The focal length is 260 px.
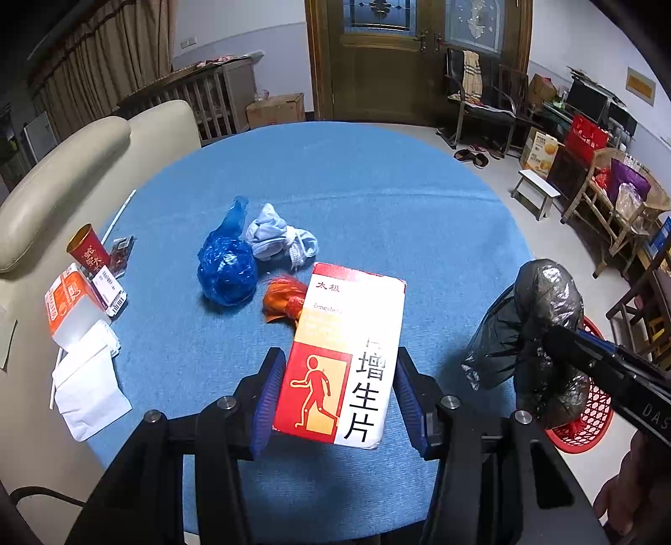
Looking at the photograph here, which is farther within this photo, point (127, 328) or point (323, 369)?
point (127, 328)

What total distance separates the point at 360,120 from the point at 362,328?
2738mm

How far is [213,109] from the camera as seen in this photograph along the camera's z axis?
1473 mm

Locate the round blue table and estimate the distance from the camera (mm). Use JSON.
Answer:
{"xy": [378, 201], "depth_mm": 370}

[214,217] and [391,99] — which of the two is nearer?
[214,217]

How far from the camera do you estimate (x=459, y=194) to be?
1.257 ft

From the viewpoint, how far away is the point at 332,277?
119mm

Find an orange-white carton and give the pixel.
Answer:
(69, 302)

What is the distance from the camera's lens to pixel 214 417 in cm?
6.7

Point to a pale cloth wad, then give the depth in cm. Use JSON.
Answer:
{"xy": [279, 241], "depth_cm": 26.2}

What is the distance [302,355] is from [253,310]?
0.18 meters

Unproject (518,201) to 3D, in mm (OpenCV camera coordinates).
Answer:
(1290, -595, 1380)

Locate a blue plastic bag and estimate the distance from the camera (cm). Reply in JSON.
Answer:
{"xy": [227, 268], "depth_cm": 23.2}

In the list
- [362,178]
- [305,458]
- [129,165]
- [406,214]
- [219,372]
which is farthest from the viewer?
[129,165]

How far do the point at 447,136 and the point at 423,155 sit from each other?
204.5 centimetres

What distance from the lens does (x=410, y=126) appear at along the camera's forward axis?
7.010 ft

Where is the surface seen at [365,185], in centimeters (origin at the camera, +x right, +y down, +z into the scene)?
(5.3, -16.7, 39.9)

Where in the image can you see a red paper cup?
(88, 252)

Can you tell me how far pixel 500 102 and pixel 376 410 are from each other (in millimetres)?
2867

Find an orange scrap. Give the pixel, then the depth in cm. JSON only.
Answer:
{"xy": [283, 298], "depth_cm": 24.6}

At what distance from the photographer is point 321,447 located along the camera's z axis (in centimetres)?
18.4

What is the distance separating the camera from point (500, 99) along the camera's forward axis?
1.59 m

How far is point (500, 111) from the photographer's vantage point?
141.6 cm
